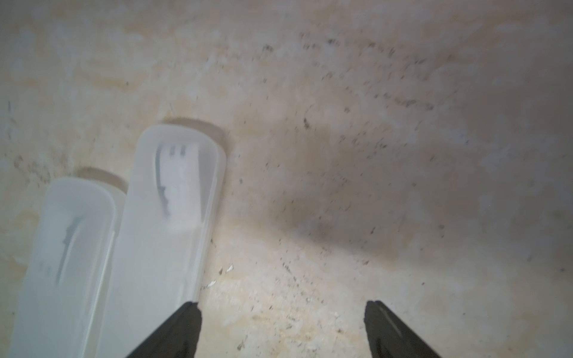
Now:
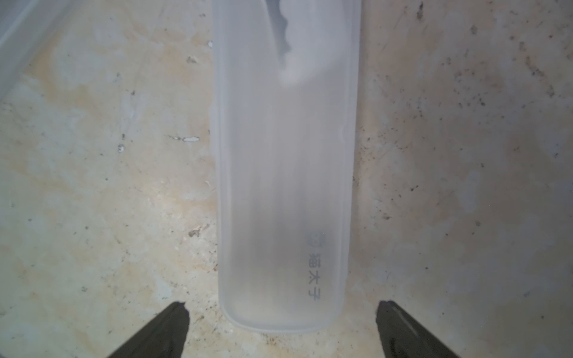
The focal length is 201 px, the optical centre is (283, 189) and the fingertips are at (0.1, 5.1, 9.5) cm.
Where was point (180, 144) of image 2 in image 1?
[206, 290]
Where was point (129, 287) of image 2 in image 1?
out of view
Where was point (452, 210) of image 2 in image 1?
[413, 228]
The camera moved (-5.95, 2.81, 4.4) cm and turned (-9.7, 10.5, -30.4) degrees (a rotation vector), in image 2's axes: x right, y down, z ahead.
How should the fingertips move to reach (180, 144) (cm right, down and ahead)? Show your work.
Match in image 1: (206, 290)
Lens distortion: small, but non-square pixels can throw off triangulation
Depth by eye ≈ 12.2 cm
Right of the camera ≈ -6.2 cm
Down from the camera ≈ -2.5 cm
Offset = (right, down, depth) - fingertips = (-6.2, -2.5, 12.2) - (0.1, 5.1, 9.5) = (-6.3, -7.6, 2.7) cm
Would the fingertips close on that exact spot? no
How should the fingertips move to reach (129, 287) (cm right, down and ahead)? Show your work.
Match in image 1: out of view, so can't triangulate
Depth by eye ≈ 13.2 cm
Right of the camera ≈ -10.2 cm
Down from the camera ≈ 6.0 cm
Offset = (right, down, depth) - fingertips = (-10.2, 6.0, 13.2) - (0.1, 5.1, 9.5) = (-10.3, 0.9, 3.7) cm
Would the fingertips close on that exact spot? no
